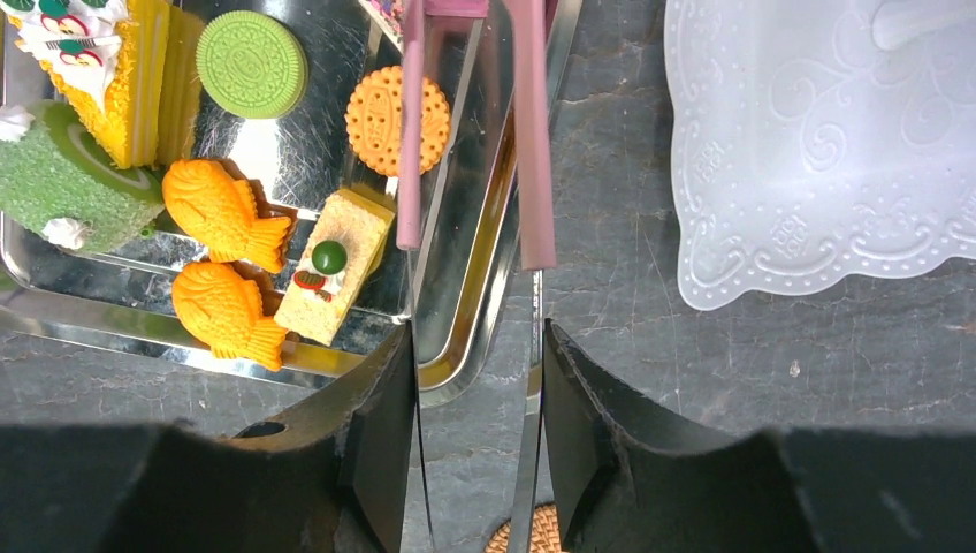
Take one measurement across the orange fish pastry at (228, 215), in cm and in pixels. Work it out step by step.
Actual span ~ 3.3 cm
Edges: (203, 244), (251, 189)
Span in the image = sqrt((251 - 203)**2 + (244 - 189)**2) = 73 px
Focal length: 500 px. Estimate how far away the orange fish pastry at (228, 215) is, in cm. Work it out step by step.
Depth = focal length * actual span / span in the image = 500 * 3.3 / 73 = 22.6 cm
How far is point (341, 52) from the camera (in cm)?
22.6
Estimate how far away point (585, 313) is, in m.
0.27
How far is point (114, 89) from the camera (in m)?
0.20
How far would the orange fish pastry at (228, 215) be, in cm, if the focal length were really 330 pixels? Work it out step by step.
Depth = focal length * actual span / span in the image = 330 * 3.3 / 73 = 14.9 cm
